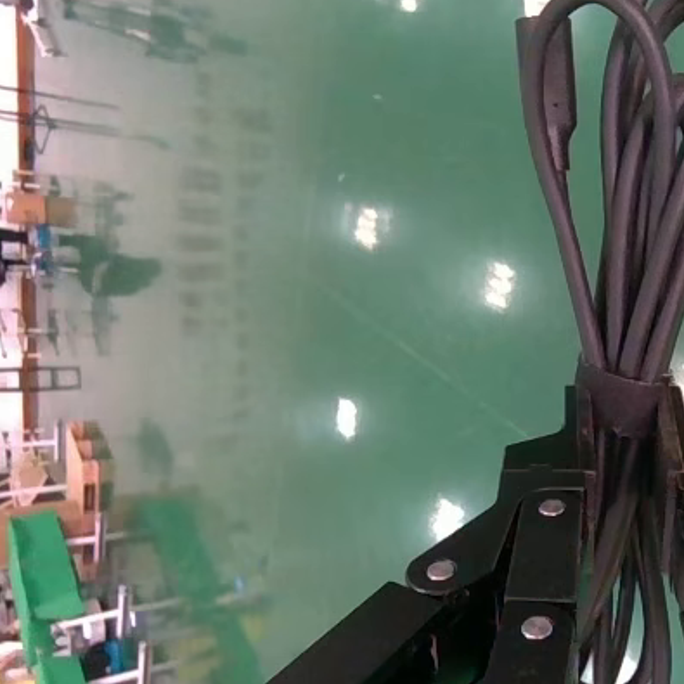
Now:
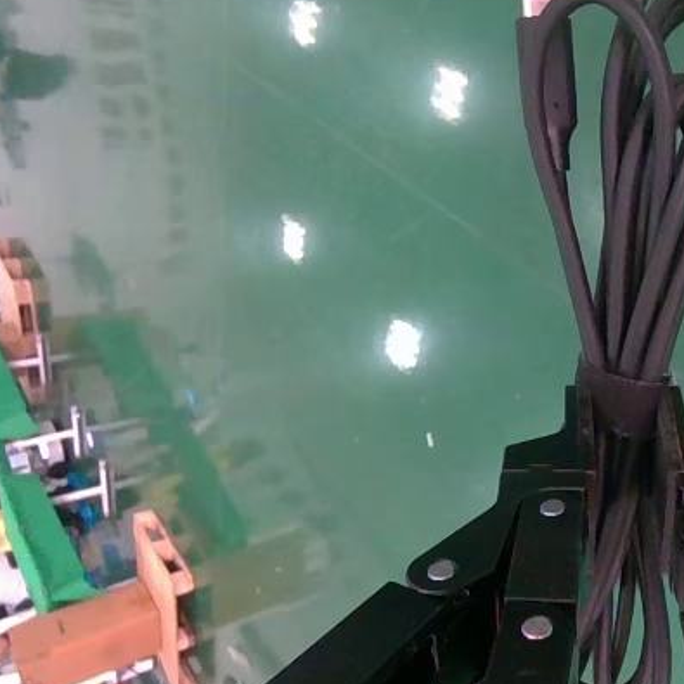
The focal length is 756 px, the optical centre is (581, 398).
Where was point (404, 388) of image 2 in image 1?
hidden
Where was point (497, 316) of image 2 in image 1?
hidden
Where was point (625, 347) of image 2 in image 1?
on the gripper
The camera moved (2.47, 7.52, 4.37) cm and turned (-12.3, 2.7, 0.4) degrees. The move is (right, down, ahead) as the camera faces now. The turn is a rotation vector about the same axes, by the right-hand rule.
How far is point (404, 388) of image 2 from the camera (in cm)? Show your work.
Match in image 1: hidden, so can't triangulate
Depth: about 84.2 cm
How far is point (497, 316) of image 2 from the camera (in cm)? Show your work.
Match in image 1: hidden, so can't triangulate
Depth: about 69.3 cm
